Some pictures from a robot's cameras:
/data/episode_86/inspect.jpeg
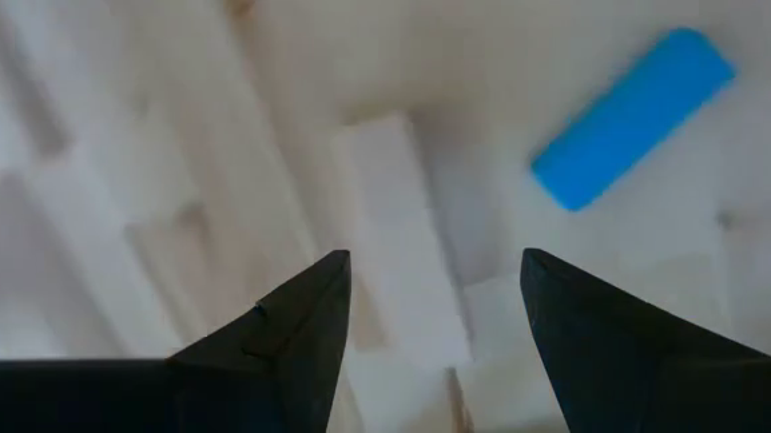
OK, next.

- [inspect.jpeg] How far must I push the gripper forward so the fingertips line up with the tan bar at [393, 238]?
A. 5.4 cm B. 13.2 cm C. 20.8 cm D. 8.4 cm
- D
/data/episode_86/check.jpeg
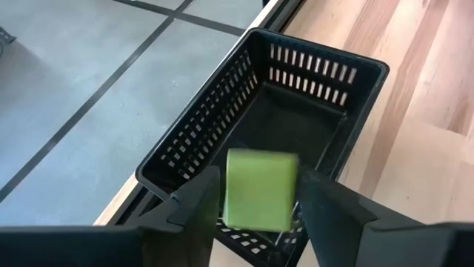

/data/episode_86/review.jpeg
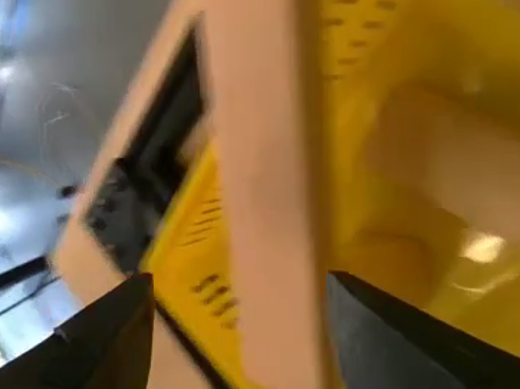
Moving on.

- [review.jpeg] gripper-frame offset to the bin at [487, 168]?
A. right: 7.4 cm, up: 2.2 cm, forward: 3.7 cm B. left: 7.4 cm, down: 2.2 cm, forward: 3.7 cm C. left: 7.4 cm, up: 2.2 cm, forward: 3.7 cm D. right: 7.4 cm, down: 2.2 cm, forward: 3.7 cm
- A
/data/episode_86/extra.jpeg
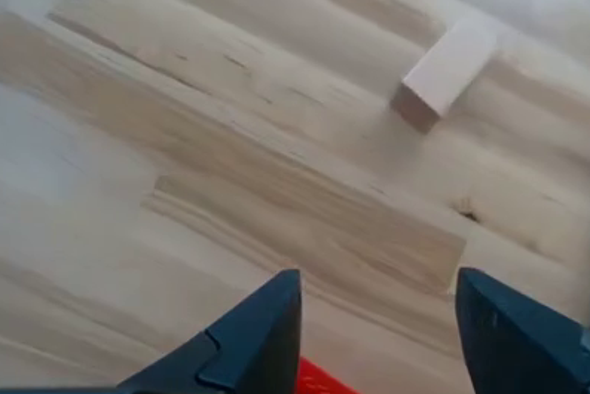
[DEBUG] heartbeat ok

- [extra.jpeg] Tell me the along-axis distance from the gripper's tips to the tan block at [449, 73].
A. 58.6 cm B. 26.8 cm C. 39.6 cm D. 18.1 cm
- D
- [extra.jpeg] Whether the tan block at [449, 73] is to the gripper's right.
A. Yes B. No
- A
